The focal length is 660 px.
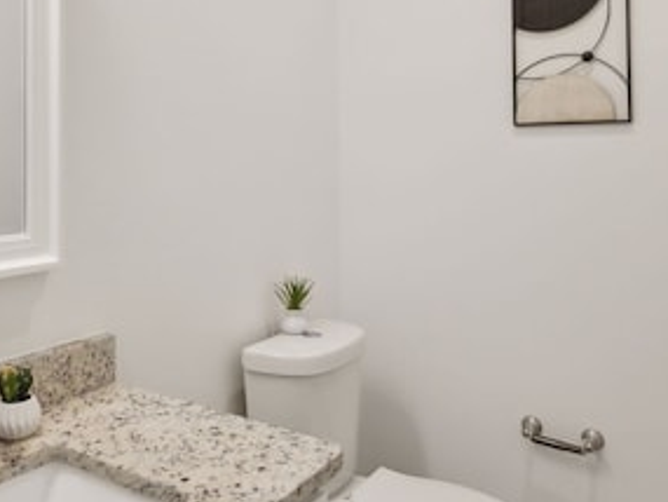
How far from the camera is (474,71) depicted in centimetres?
186

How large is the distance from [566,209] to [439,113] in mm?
431

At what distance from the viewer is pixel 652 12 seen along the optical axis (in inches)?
64.3

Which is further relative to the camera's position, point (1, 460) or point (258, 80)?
point (258, 80)

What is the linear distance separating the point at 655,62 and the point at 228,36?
1040 millimetres

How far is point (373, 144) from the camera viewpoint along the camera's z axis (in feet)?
6.67

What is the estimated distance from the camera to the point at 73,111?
1.17 metres

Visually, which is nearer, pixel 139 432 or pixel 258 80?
pixel 139 432

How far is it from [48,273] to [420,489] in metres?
1.04

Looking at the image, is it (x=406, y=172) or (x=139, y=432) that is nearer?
(x=139, y=432)

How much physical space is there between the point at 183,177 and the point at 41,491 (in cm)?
71

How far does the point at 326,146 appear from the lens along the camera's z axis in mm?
2033

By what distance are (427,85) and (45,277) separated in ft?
4.06

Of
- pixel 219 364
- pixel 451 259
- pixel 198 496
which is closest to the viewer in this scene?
pixel 198 496

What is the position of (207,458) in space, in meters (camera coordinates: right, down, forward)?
(-0.19, 0.30, 1.01)

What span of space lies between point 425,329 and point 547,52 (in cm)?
85

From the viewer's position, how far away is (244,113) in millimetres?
1649

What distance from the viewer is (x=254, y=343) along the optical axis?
173 cm

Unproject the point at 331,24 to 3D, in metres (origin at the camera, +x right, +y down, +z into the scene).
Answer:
(-0.01, -0.72, 2.02)

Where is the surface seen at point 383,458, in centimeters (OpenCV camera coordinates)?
(14, 62, 216)

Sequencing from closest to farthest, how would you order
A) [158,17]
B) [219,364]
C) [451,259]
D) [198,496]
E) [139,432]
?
[198,496], [139,432], [158,17], [219,364], [451,259]

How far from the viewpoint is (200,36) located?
1472 millimetres

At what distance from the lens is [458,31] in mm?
1868
